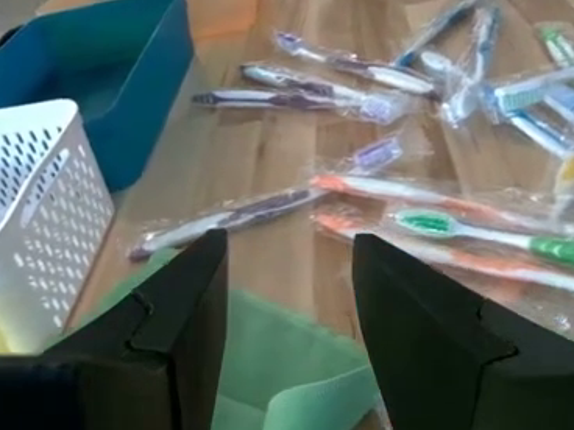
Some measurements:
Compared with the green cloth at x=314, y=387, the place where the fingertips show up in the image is higher.
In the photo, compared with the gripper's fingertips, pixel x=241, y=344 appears lower.
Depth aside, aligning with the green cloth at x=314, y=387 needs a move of 0.016 m right and 0.088 m down.
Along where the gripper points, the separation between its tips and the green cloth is 0.058 m.
